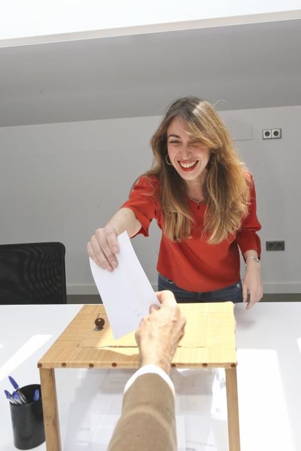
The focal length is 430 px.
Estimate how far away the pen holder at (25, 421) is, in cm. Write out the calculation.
Opposite edges: (24, 386), (29, 449)
Actual size across the line of sight ≈ 13.3 cm
Size in pixels = sqrt((29 - 24)^2 + (449 - 386)^2) = 63 px
Distance = focal length * actual size / size in pixels = 430 * 13.3 / 63 = 90.8 cm
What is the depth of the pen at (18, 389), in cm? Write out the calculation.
Opposite edges: (9, 375), (25, 403)
Actual size across the line of sight ≈ 7.0 cm
Size in pixels = sqrt((25 - 9)^2 + (403 - 375)^2) = 32 px
Distance = focal length * actual size / size in pixels = 430 * 7.0 / 32 = 94.1 cm
